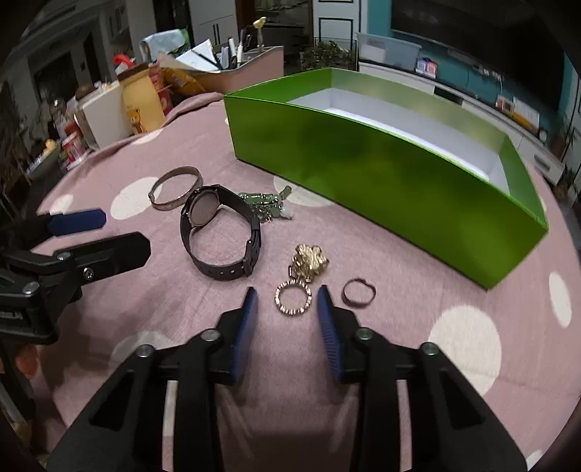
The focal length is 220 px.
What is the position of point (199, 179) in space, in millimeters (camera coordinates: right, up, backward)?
(-86, 55, -203)

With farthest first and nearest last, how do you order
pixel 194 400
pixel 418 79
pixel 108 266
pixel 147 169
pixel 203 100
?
1. pixel 418 79
2. pixel 203 100
3. pixel 147 169
4. pixel 108 266
5. pixel 194 400

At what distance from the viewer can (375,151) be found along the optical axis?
0.12 meters

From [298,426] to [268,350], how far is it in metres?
0.05

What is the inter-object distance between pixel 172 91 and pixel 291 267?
1.608ft

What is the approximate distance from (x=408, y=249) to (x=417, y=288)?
0.03 metres

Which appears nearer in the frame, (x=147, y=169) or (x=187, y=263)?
(x=187, y=263)

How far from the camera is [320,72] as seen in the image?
25.6cm

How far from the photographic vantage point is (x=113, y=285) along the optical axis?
137mm

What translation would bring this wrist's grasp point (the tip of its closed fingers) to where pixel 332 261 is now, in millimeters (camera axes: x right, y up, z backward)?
(29, 19, -17)

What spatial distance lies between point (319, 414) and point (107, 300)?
6.63 inches

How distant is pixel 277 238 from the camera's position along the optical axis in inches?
6.34

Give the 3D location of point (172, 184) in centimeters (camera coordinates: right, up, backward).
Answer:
(-12.3, 5.6, -21.4)

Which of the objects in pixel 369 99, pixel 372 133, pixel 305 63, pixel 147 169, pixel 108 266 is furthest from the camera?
pixel 305 63

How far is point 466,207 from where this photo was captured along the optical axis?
3.94 inches

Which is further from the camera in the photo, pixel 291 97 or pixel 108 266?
pixel 291 97

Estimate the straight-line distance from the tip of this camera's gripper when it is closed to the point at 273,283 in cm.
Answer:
1.5

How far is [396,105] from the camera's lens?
24.9 cm

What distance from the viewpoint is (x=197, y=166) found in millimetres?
231

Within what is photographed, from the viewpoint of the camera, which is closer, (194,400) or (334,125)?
(194,400)

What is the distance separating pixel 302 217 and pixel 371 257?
61mm

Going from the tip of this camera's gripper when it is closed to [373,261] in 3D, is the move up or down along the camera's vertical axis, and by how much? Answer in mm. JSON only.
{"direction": "up", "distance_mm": 19}

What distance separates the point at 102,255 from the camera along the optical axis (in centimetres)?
7.3

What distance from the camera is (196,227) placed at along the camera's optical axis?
17.1cm

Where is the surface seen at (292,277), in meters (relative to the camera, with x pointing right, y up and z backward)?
(0.003, -0.026, -0.139)

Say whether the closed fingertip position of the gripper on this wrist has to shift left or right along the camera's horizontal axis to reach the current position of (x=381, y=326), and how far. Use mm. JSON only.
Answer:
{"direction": "right", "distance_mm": 55}

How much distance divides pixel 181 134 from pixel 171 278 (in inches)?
10.10
